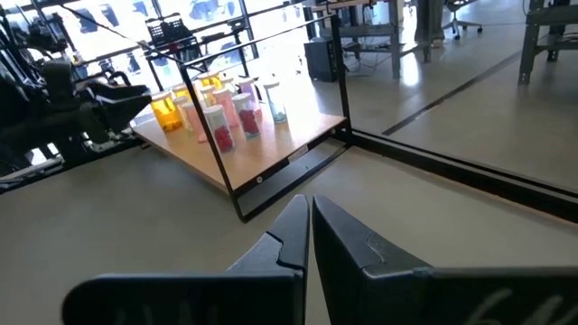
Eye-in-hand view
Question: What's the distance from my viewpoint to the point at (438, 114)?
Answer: Around 2.169 metres.

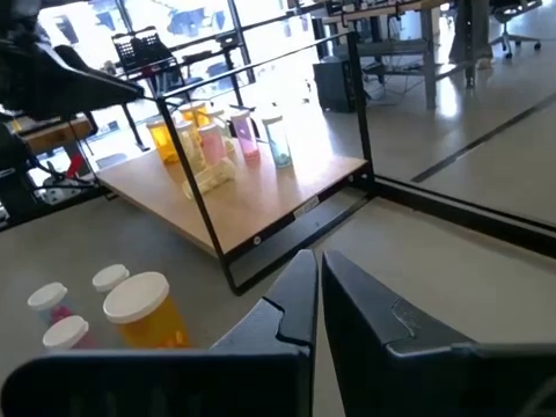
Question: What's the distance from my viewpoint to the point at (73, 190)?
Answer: Around 0.671 metres.

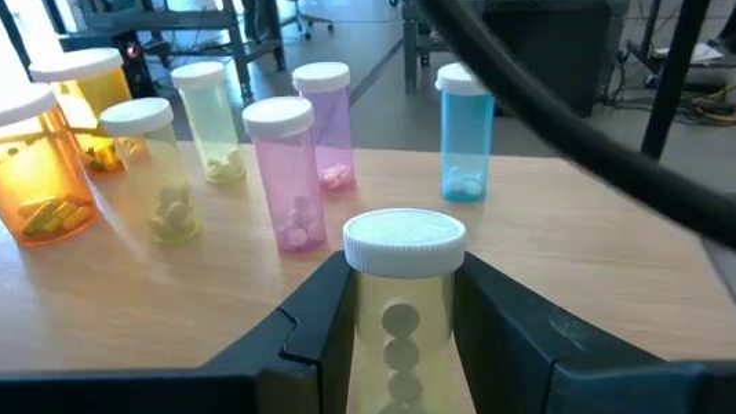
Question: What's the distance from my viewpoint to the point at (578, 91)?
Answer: Around 2.273 metres.

